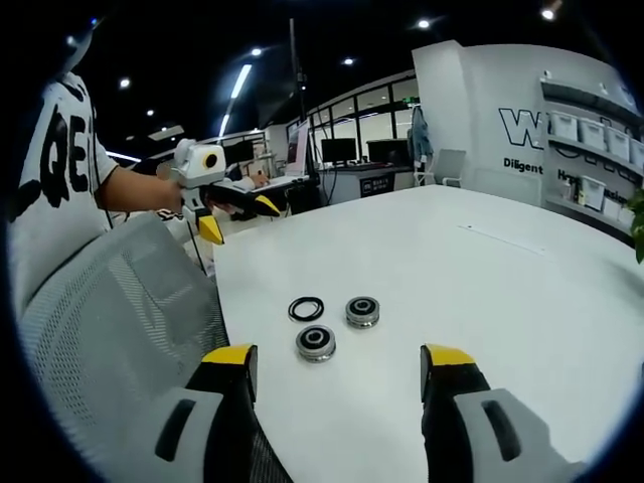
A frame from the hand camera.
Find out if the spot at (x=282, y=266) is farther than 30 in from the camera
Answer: No.
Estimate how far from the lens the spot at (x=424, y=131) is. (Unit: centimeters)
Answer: Its depth is about 210.6 cm.
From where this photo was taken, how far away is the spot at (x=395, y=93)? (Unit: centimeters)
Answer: 299.3 cm from the camera.
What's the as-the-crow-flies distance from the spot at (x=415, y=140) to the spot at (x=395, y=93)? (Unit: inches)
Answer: Estimated: 67.4 in.
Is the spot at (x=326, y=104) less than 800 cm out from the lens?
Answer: Yes.
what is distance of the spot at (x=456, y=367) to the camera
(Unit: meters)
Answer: The camera is 0.070 m from the spot at (x=456, y=367).
